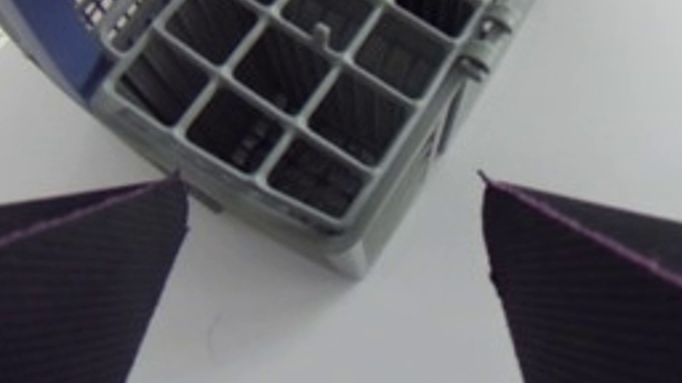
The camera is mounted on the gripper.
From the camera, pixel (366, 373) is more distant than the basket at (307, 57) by 92 millimetres.
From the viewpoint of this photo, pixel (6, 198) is 254 millimetres away.
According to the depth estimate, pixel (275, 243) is 242 millimetres from the camera.
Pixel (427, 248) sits 238 millimetres from the camera.
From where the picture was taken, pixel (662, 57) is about 249 millimetres away.
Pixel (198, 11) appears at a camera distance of 140 millimetres.
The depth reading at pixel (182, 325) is 236 millimetres.
